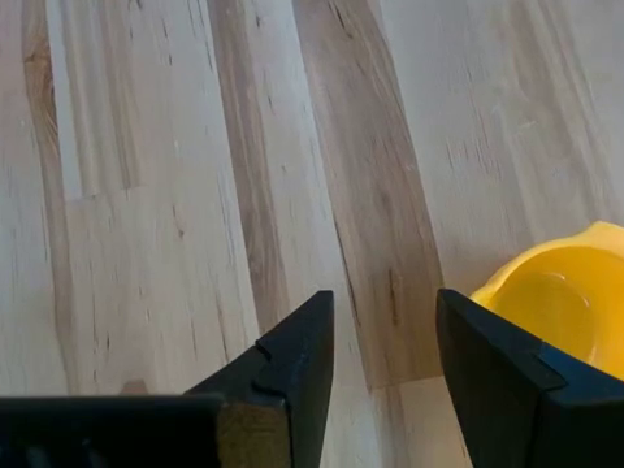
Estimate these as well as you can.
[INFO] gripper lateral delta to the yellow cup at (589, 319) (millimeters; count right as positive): 95
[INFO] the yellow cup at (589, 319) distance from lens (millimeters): 185
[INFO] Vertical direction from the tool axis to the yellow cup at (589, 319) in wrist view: down
